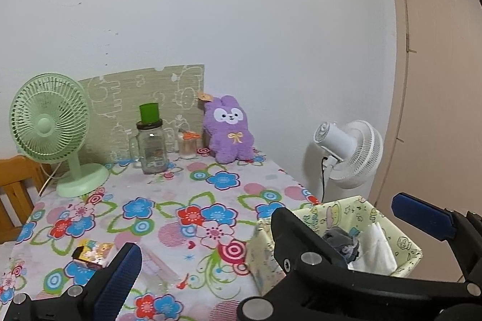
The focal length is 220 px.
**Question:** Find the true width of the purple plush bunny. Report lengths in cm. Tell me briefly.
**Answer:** The purple plush bunny: about 11.8 centimetres.

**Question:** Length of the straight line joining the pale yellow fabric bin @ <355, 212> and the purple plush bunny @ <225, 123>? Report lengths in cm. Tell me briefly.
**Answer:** The distance is about 43.4 centimetres.

